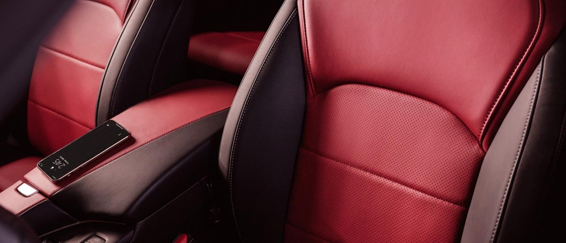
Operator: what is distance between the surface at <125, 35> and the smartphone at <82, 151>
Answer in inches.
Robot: 8.5 inches
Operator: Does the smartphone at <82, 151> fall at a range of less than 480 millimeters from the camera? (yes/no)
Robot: no
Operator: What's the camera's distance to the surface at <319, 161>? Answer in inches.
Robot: 29.6 inches
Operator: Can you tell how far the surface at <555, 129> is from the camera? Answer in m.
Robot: 0.556 meters
